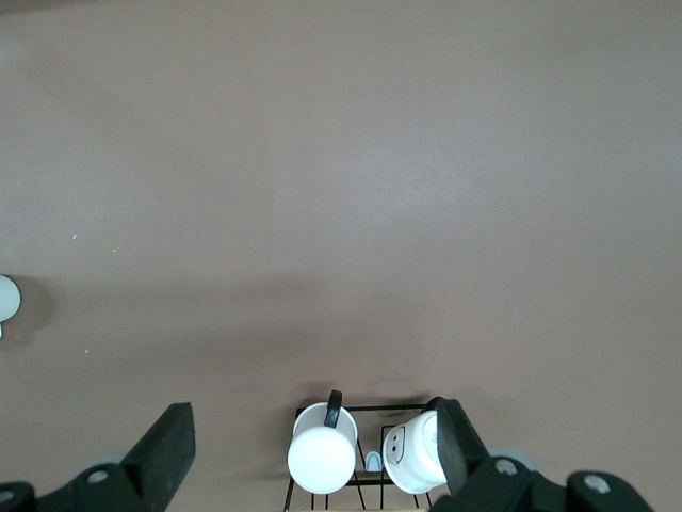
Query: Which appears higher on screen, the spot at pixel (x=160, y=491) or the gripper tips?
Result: the gripper tips
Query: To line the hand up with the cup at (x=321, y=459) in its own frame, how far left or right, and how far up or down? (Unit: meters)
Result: left: 0.014 m and down: 0.230 m
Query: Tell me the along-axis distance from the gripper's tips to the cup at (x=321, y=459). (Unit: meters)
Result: 0.323 m
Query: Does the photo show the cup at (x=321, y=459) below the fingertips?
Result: yes
